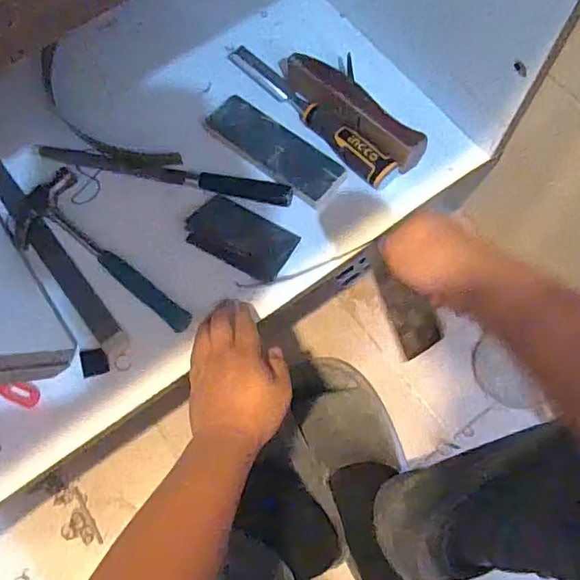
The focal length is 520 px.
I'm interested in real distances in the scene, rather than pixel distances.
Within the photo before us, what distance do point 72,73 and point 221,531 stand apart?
1.981 ft

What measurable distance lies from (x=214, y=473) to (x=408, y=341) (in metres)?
0.19

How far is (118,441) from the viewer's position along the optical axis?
0.68 meters

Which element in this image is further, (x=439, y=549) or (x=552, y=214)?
(x=552, y=214)

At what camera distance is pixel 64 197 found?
623mm

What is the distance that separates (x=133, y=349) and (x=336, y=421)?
24.7 cm

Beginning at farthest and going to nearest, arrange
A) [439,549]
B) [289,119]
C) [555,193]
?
[289,119], [555,193], [439,549]

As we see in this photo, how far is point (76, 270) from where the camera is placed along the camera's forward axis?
59.3cm

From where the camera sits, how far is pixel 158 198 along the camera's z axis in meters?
0.62

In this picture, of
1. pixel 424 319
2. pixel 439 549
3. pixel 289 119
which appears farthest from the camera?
pixel 289 119

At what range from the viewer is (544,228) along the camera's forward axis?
61.3 centimetres

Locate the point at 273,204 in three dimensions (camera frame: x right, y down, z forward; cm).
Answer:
(-2.0, -10.1, 61.4)

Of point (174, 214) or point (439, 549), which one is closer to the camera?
point (439, 549)

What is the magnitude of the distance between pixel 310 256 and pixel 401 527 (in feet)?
0.97

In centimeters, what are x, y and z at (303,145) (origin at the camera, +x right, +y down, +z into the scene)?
(1.6, -17.1, 61.9)

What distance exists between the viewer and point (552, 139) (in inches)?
21.54

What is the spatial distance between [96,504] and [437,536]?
430 mm

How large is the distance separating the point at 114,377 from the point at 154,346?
54mm

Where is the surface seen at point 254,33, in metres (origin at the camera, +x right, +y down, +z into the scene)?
(-0.048, -0.346, 0.703)

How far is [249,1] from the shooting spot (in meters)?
0.78

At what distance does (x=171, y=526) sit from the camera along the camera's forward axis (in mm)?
369

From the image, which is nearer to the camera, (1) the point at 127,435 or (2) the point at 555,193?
(2) the point at 555,193

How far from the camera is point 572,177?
546 mm
